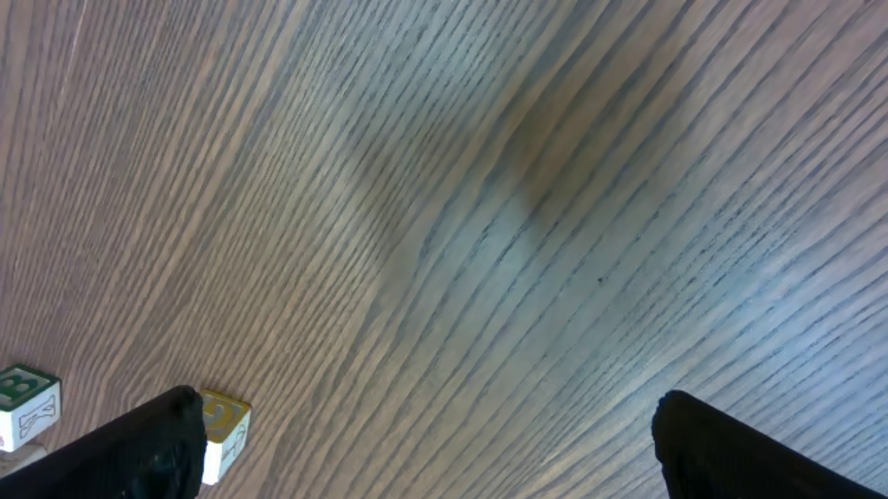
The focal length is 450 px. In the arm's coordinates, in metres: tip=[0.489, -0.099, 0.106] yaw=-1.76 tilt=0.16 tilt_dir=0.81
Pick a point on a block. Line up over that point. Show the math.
Block: pixel (29, 387)
Where the gripper would land: (474, 243)
Offset right in the image: about -0.253 m
Offset up in the image: about -0.098 m
Image right, in the arm's axes = (cos(yaw), sin(yaw)) = (cos(-1.76), sin(-1.76)) = (-0.188, -0.982)
Image up, in the arm's axes = (-sin(yaw), cos(yaw)) = (0.982, -0.188)
Move = offset right * image right + offset up * image up = -0.253 * (-0.188, -0.982) + (-0.098) * (0.982, -0.188) = (-0.049, 0.267) m
Goal = tip + move = (0.489, -0.099) + (-0.049, 0.267) = (0.440, 0.168) m
Distance to move = sqrt((-0.049)^2 + 0.267^2) = 0.271 m
Lined up before the move (within 0.02 m)? 0.271 >= 0.02, so no
